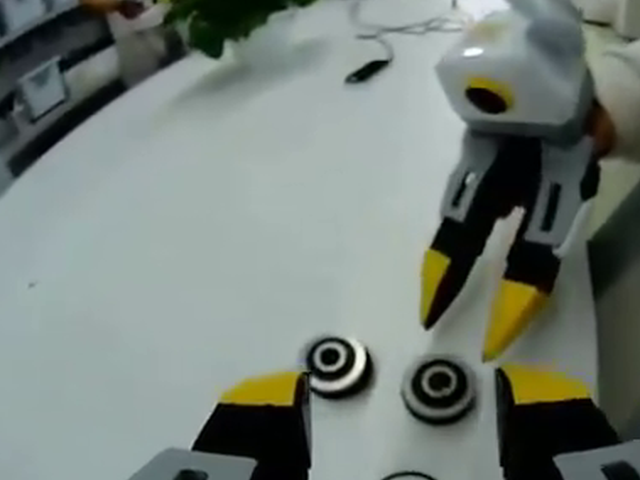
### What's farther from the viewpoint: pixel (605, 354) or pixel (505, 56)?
Pixel (605, 354).

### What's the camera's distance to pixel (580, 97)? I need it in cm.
13.1 cm.

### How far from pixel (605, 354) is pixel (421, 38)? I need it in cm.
81.4 cm.

